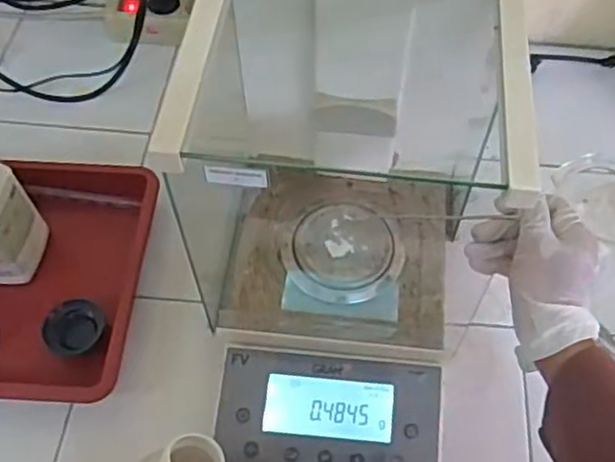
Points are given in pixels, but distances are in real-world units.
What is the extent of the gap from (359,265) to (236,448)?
187 mm

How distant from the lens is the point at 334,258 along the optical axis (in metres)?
0.605

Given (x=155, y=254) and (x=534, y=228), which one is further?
(x=155, y=254)

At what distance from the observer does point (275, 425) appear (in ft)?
1.819

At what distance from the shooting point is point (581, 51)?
82.7 centimetres

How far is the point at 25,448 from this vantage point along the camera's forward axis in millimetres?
932

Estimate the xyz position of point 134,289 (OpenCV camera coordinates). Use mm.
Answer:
(-157, 53, 625)

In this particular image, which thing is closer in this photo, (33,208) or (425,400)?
(425,400)

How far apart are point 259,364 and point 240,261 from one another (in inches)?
3.86

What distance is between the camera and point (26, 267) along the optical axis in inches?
25.49

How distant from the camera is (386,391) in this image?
563mm

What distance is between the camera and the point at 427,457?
21.41 inches

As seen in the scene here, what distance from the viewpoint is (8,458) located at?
92.0 cm

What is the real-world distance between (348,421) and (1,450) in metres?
0.582

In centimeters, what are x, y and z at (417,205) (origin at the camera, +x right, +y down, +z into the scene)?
(10.9, -2.5, 65.1)

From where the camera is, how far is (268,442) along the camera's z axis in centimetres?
55.2

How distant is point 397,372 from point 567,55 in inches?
19.85

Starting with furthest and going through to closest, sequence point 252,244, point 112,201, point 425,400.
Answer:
point 112,201
point 252,244
point 425,400

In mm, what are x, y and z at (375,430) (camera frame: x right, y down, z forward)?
(57, 165, 552)

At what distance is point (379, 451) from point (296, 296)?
0.153 metres

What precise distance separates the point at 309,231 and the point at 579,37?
0.463 meters

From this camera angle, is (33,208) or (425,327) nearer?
(425,327)

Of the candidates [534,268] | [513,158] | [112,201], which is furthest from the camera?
[112,201]
